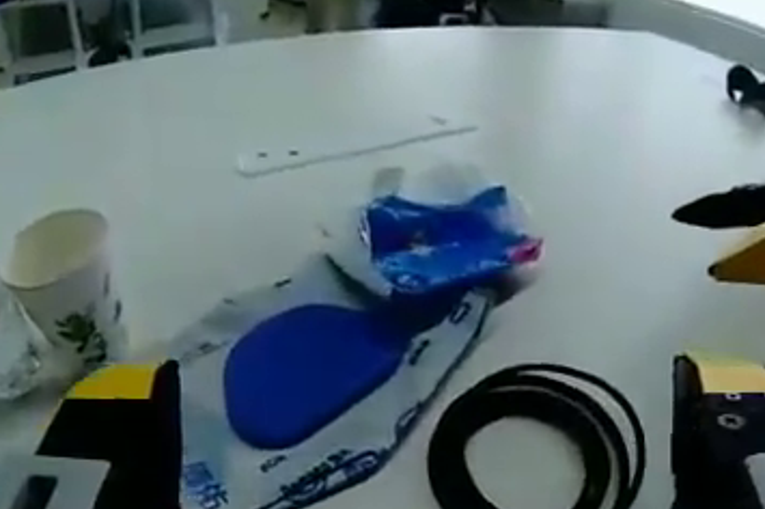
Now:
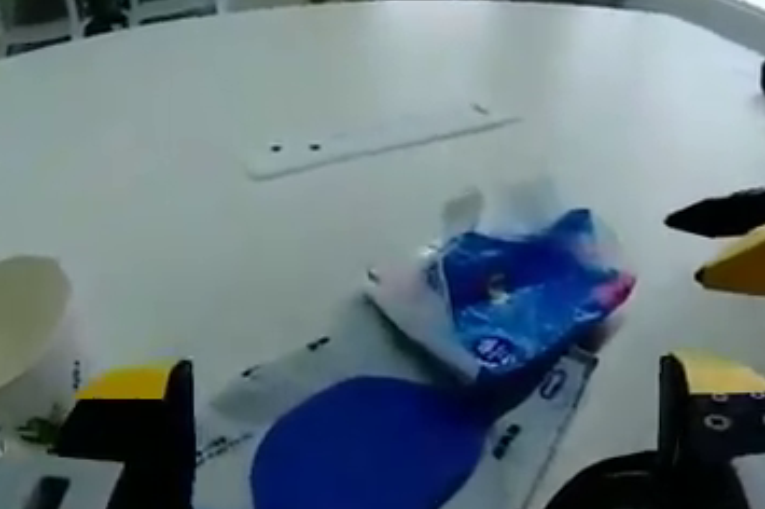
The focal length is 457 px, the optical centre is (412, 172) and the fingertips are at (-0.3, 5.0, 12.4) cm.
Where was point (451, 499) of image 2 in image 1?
[371, 394]
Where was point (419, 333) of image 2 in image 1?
[354, 270]
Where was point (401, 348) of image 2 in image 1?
[345, 286]
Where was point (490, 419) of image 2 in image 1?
[408, 337]
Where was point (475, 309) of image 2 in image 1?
[397, 255]
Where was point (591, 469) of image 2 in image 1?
[490, 378]
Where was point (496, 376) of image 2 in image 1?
[405, 297]
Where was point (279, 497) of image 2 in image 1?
[243, 382]
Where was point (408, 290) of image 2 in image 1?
[348, 240]
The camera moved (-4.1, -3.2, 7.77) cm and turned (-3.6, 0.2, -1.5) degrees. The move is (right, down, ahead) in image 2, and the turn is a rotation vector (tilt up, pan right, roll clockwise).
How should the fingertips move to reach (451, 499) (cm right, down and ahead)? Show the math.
Match in image 1: (371, 394)
Lens distortion: too large to triangulate
Depth ≈ 15.4 cm
Right of the camera ≈ 1.6 cm
Down from the camera ≈ 13.6 cm
From the fingertips = (right, down, depth) − fingertips = (1.6, 13.6, 15.4) − (-0.3, 5.0, 12.4) = (1.9, 8.6, 3.0) cm
Between the fingers? no
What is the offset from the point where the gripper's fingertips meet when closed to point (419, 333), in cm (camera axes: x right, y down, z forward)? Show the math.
Match in image 1: (354, 270)
Lens distortion: small
With the camera's turn undone = (354, 270) rotated by (3.6, -0.2, 1.5) degrees = (351, 239)
Shift in y = 239 − 333 = -94 px
Pixels from centre = 239 − 172 = 67 px
Depth = (focal length × move down − pixels from centre × move ahead) / shift = (457 × (-3.2) − 67 × 7.77) / (-94) = (-1462.4 − 520.59) / (-94) = -1982.99 / (-94) = 21.1 cm
Right of the camera ≈ 0.3 cm
Down from the camera ≈ 7.7 cm
From the fingertips = (right, down, depth) − fingertips = (0.3, 7.7, 21.1) − (-0.3, 5.0, 12.4) = (0.6, 2.7, 8.7) cm
Between the fingers? no
